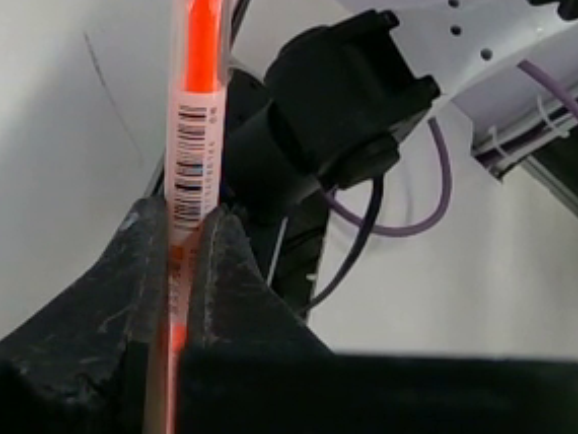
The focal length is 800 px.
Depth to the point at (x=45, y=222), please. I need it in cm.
42.5
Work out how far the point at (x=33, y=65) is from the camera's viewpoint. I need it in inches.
18.4
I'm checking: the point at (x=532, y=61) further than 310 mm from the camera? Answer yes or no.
yes
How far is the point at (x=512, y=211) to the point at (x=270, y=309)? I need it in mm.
744
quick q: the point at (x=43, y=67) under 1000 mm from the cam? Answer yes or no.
yes
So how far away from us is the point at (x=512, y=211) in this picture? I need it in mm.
807
